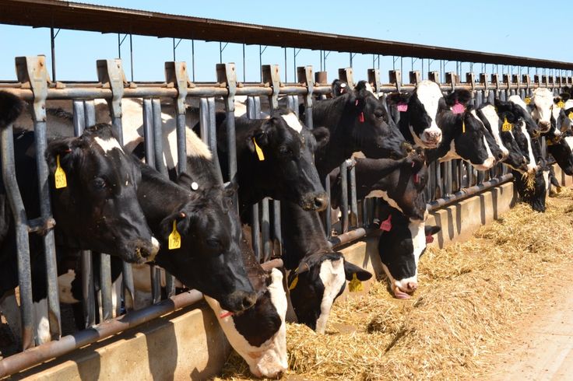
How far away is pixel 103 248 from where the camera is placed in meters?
5.12

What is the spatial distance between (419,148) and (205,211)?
16.2ft

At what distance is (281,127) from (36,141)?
8.36ft

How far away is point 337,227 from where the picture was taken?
9.91 m

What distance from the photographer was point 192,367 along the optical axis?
6.18 m

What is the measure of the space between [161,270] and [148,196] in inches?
45.5

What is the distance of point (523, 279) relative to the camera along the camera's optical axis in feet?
31.1

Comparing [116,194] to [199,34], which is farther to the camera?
[199,34]

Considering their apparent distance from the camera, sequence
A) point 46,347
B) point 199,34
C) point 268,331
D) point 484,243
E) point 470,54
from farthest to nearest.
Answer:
1. point 470,54
2. point 199,34
3. point 484,243
4. point 268,331
5. point 46,347

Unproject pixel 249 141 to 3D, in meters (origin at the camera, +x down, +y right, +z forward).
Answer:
(-0.42, -0.32, 7.05)

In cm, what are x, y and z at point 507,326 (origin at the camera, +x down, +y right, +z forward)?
(128, 207, 769)

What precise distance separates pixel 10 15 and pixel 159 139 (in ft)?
18.0

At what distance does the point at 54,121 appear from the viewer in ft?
20.9

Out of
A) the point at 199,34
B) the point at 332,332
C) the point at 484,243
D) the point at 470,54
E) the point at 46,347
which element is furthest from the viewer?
the point at 470,54

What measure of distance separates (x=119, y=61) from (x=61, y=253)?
4.50 feet

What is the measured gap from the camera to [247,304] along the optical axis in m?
5.50

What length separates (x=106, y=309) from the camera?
18.2ft

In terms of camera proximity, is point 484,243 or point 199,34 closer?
point 484,243

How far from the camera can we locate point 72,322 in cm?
771

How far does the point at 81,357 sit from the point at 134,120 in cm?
218

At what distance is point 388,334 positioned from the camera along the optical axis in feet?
24.0

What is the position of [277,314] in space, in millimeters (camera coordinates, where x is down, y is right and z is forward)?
(944, -68, 6246)
